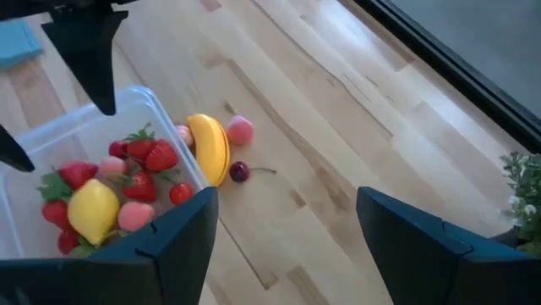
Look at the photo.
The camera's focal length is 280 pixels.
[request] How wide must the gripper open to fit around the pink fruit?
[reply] About 3.2 cm
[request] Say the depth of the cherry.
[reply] About 30.2 cm
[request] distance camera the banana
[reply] About 30.0 cm
